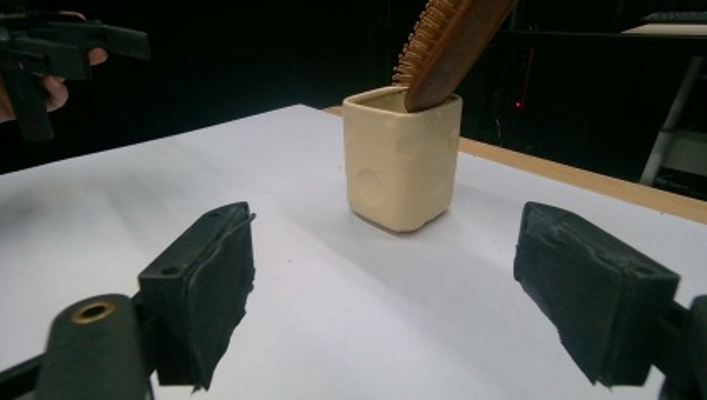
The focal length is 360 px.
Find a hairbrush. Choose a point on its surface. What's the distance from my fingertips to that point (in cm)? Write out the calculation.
Where the fingertips would meet: at (381, 221), depth ≈ 11.2 cm
Hairbrush: at (457, 25), depth ≈ 22.6 cm
Forward = object depth - fingertip depth = 22.6 - 11.2 = 11.4 cm
Right of the fingertips ≈ 5.7 cm
Down from the fingertips ≈ -11.5 cm
Straight-line distance = √(forward² + right² + down²) = √(11.4² + 5.7² + (-11.5)²) = 17.2 cm
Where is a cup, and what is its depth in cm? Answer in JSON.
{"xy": [401, 145], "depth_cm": 27.8}
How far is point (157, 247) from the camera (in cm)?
32.0
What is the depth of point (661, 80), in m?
1.362
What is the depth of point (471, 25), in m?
0.228
